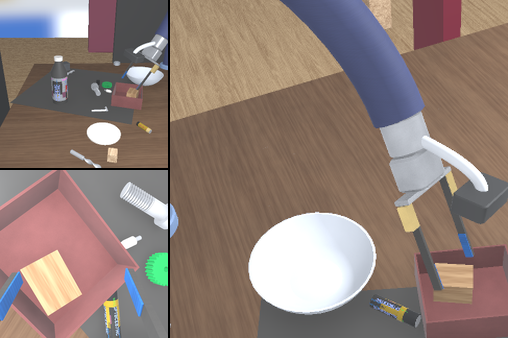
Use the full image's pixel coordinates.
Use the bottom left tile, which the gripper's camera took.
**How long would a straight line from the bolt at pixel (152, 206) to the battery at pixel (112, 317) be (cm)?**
13.8

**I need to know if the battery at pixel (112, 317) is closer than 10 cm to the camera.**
No

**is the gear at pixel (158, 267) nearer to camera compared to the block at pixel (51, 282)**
No

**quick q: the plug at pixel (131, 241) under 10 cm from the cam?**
No

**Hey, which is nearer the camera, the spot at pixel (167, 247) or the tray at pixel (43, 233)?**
tray at pixel (43, 233)

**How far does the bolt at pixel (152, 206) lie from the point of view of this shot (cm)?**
17.0

